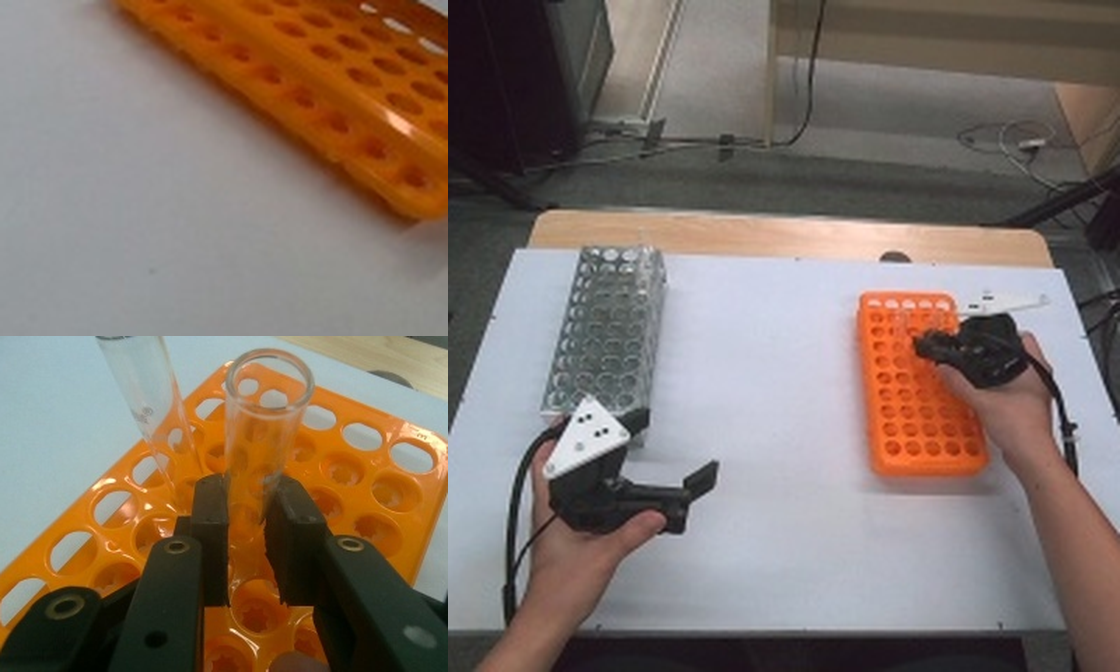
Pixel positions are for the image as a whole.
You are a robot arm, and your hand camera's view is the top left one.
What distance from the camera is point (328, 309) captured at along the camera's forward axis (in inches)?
10.78

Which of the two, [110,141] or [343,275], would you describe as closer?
[343,275]

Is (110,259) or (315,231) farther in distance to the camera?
(315,231)

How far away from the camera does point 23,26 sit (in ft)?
1.228

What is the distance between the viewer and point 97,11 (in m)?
0.407

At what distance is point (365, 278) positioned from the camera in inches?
11.55

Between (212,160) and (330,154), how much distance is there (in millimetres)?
55

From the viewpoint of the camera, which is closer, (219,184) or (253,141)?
(219,184)

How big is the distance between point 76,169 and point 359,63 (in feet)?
0.468

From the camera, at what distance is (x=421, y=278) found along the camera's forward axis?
0.303 m

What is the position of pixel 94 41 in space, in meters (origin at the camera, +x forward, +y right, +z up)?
(0.380, -0.074, 0.071)

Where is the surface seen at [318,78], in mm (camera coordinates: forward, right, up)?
(320, 42, 40)

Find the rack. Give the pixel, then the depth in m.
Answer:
[393, 94], 0.320 m

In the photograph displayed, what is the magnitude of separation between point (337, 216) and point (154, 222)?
0.293ft

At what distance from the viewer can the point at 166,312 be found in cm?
25.0

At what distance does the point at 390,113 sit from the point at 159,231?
112mm

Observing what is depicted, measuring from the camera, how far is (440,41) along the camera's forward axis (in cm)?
37.6

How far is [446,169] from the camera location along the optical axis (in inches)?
11.52
